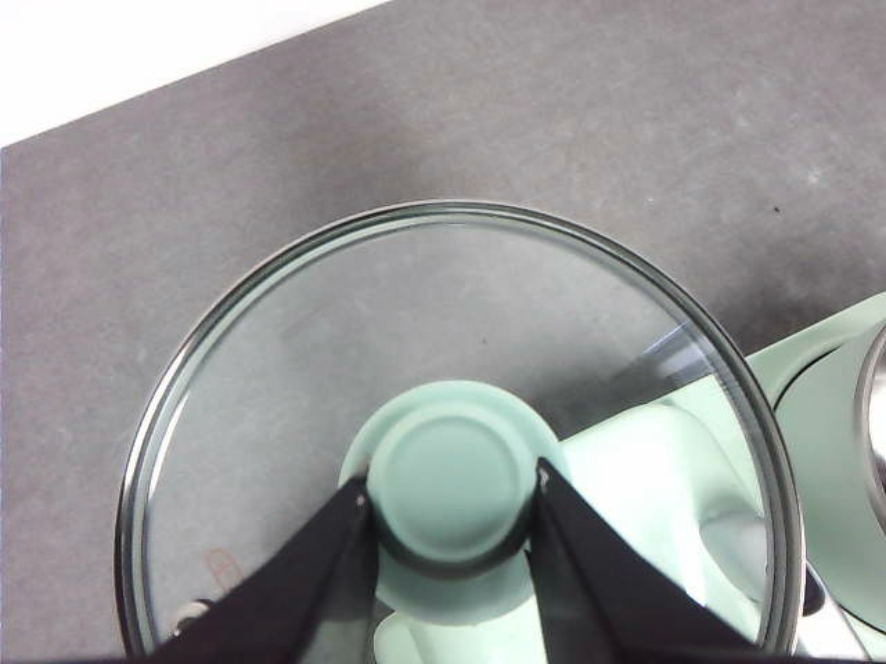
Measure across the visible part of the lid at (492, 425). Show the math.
True size ~ 15.2 cm
Edges: (139, 428), (774, 424)
Size in pixels = sqrt((774 - 139)**2 + (428 - 424)**2) = 635 px
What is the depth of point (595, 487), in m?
0.291
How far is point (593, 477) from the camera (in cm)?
29.2
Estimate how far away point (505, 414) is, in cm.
11.7
